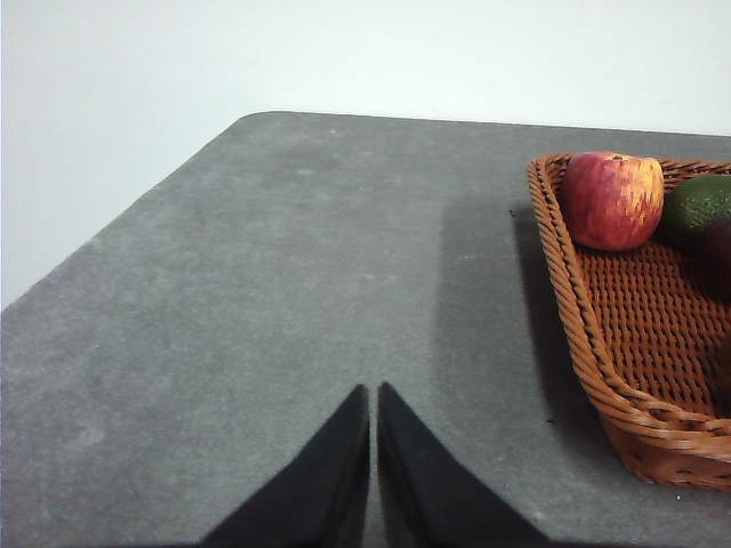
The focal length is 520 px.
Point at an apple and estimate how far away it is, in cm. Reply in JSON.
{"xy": [610, 196], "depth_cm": 35.6}
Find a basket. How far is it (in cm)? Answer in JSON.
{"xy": [643, 328], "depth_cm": 31.6}
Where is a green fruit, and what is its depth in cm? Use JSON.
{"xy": [699, 202], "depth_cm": 36.8}
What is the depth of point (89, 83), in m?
0.729
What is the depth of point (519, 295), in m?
0.358
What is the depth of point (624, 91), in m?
0.660
